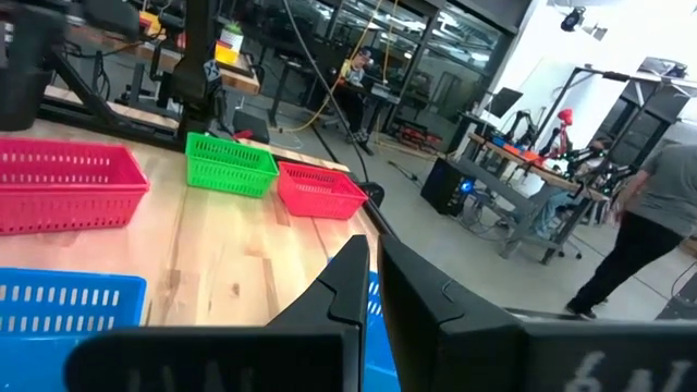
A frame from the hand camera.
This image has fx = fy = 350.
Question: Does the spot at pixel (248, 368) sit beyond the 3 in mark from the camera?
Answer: No

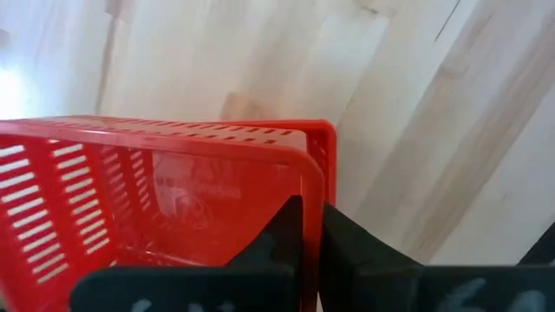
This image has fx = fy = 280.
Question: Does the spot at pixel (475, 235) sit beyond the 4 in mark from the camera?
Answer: Yes

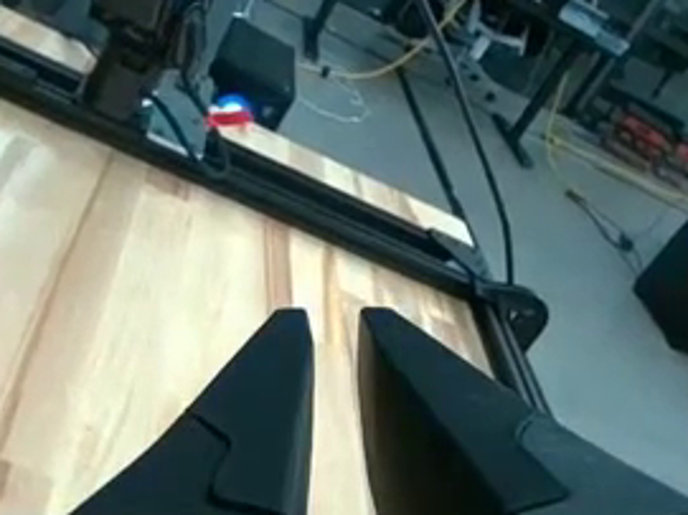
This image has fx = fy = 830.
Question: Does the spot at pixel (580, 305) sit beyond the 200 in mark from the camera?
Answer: No

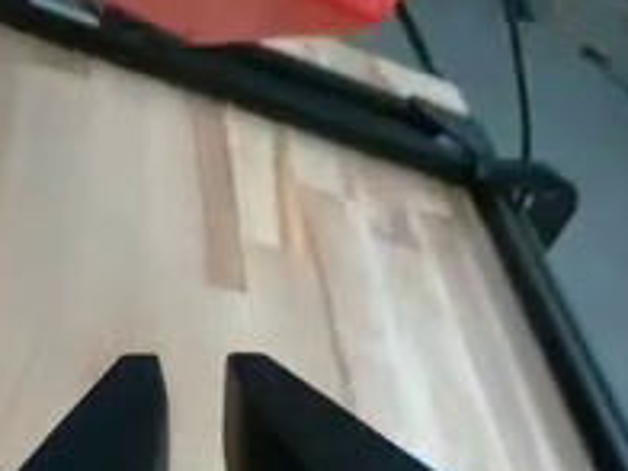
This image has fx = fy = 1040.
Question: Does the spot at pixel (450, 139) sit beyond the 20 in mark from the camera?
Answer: Yes

